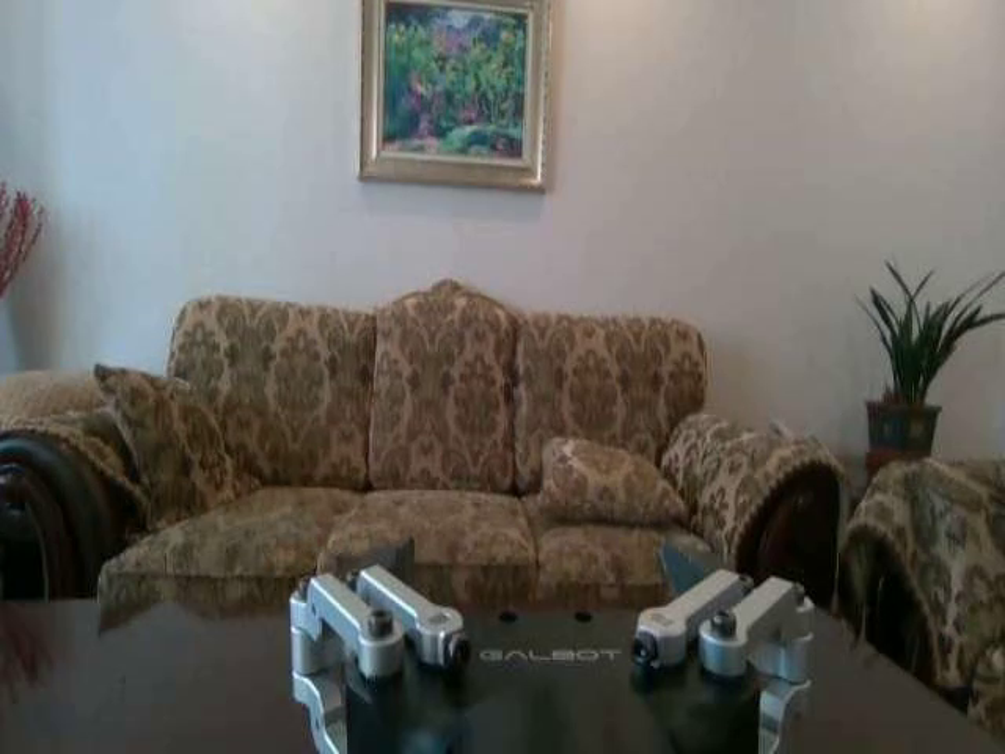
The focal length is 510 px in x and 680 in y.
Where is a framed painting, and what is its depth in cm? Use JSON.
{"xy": [456, 69], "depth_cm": 217.3}
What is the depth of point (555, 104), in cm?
222.6
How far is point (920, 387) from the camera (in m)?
2.131
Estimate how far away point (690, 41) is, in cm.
224.2
